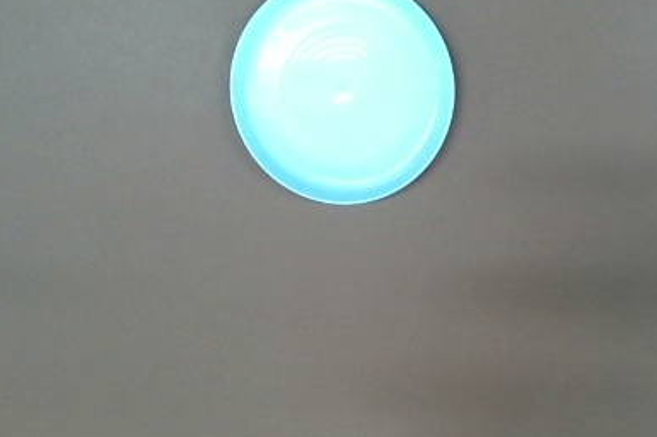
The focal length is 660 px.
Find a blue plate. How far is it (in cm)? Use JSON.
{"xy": [343, 82], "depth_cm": 55.8}
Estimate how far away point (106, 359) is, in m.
0.63
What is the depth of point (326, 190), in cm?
57.4
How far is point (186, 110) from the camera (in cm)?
57.1
